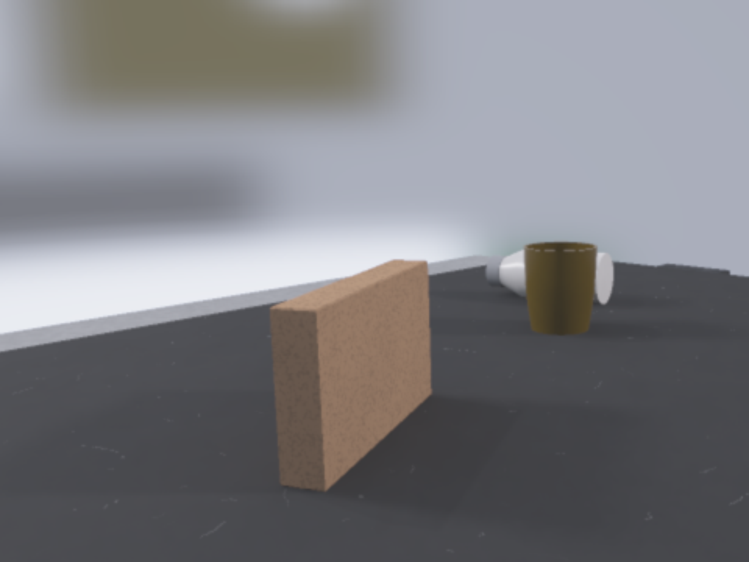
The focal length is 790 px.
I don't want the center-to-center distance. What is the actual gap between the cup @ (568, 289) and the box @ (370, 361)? About 159 mm
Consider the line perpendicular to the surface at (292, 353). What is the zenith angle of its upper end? About 90 degrees
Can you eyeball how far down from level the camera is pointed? About 10 degrees
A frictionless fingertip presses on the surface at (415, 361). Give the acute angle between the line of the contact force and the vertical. About 90 degrees
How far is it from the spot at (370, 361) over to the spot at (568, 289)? About 249 mm
